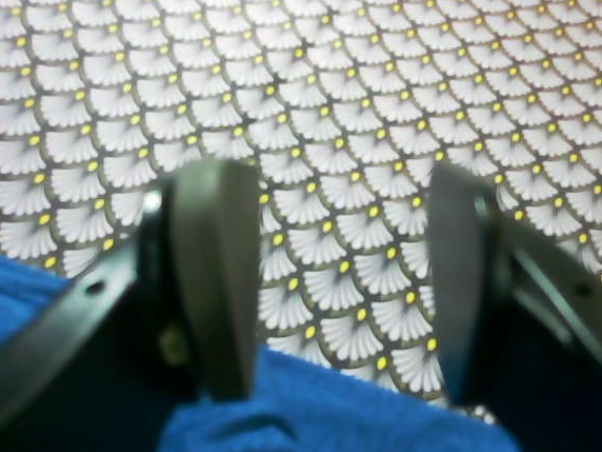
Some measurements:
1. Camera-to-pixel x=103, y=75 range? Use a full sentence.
Pixel x=103, y=75 is at a depth of 0.357 m.
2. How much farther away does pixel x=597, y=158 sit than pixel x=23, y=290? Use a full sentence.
Depth-wise, pixel x=597, y=158 exceeds pixel x=23, y=290 by 0.069 m.
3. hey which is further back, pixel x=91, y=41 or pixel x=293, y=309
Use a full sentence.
In this photo, of pixel x=91, y=41 and pixel x=293, y=309, the more distant one is pixel x=91, y=41.
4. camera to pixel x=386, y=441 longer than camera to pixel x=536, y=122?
No.
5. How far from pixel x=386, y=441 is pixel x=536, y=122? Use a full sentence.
Pixel x=536, y=122 and pixel x=386, y=441 sit about 0.225 m from each other.
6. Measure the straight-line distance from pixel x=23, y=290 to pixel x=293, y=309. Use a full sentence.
Going straight from pixel x=23, y=290 to pixel x=293, y=309 covers 0.127 m.
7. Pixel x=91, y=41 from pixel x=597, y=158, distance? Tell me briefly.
Straight-line distance, pixel x=91, y=41 to pixel x=597, y=158: 0.323 m.
